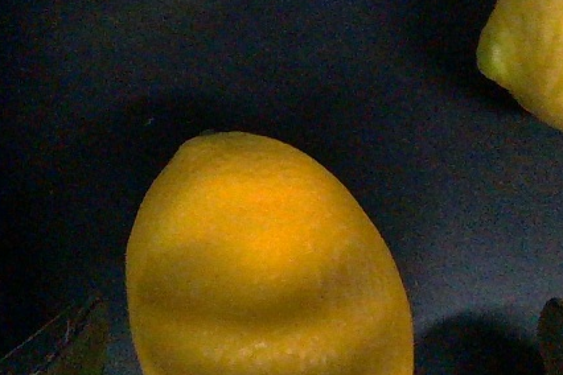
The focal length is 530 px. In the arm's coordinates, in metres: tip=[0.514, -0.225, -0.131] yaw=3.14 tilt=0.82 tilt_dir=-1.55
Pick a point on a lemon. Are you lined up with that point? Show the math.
Lemon: at (267, 310)
Going straight down, the gripper lands at: (320, 314)
Error right in the image ≈ -0.010 m
Error up in the image ≈ 0.000 m
Image right, in the arm's axes = (cos(yaw), sin(yaw)) = (cos(3.14), sin(3.14)) = (-1.000, 0.002)
Image up, in the arm's axes = (-sin(yaw), cos(yaw)) = (-0.002, -1.000)
Move = error right * image right + error up * image up = -0.010 * (-1.000, 0.002) + 0.000 * (-0.002, -1.000) = (0.010, 0.000) m
Target = tip + move = (0.514, -0.225) + (0.010, 0.000) = (0.524, -0.225) m
Distance to move = sqrt(0.010^2 + 0.000^2) = 0.010 m
Lined up (within 0.02 m)? 0.010 < 0.02, so yes
